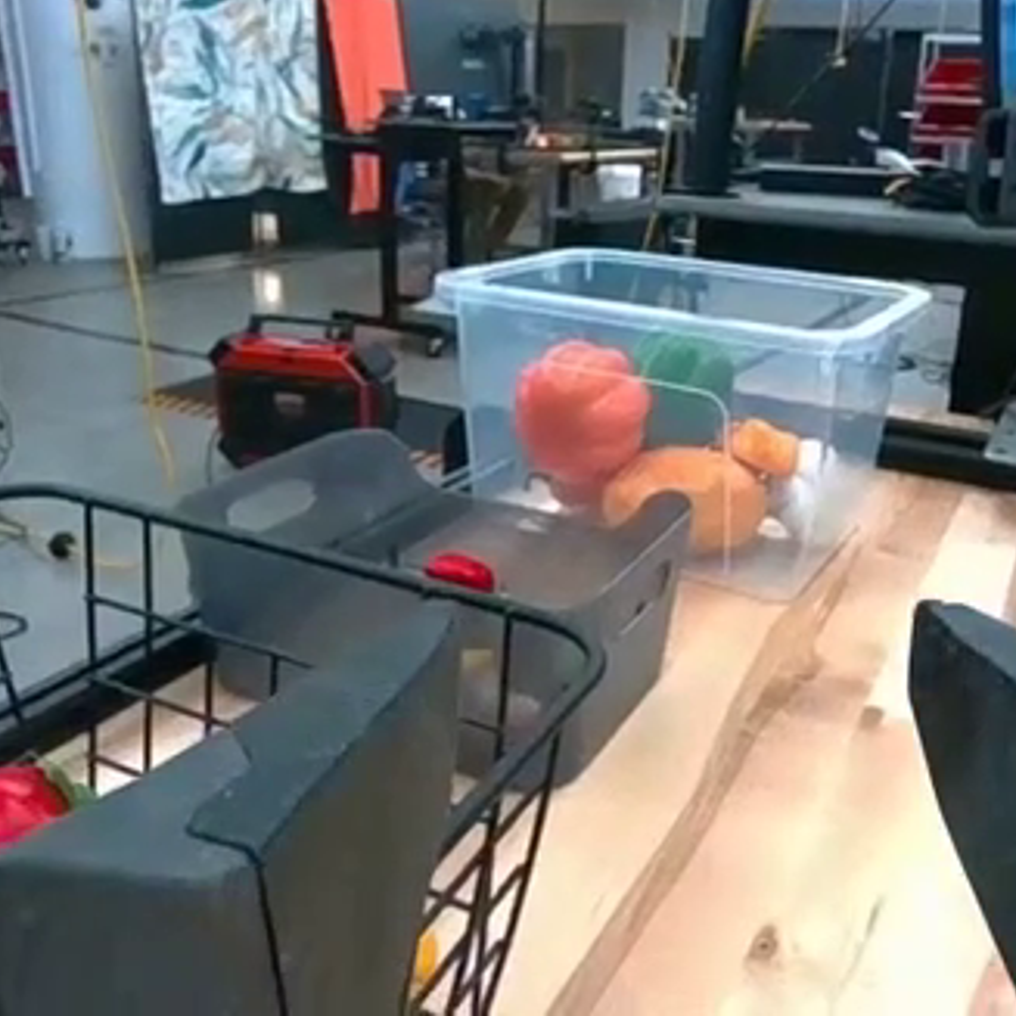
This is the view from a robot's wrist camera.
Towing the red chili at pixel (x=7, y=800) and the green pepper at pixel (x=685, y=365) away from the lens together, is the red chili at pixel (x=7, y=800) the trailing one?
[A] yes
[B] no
A
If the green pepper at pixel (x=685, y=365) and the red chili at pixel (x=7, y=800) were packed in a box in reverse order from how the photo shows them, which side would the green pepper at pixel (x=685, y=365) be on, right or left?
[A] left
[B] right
A
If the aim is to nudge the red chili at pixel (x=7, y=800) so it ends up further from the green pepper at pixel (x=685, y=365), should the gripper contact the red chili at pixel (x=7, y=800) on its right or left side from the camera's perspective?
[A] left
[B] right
B
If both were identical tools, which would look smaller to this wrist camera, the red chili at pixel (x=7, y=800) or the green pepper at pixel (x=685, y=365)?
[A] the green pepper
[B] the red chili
A
